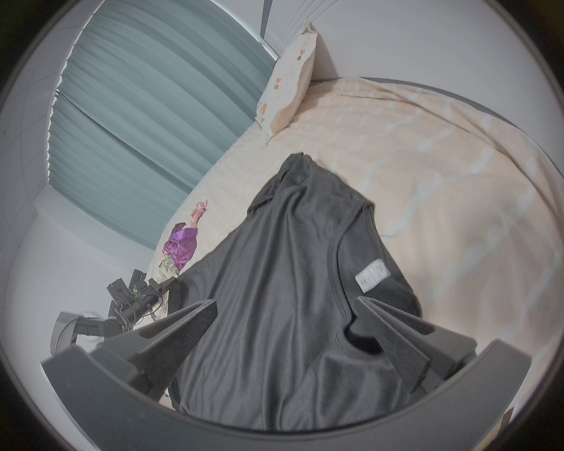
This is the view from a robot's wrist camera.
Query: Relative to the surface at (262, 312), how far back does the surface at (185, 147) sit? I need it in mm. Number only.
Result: 1083
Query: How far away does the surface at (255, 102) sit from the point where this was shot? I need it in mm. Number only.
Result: 1135
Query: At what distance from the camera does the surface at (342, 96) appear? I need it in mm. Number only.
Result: 357
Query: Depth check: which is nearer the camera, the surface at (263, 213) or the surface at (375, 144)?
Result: surface at (375, 144)
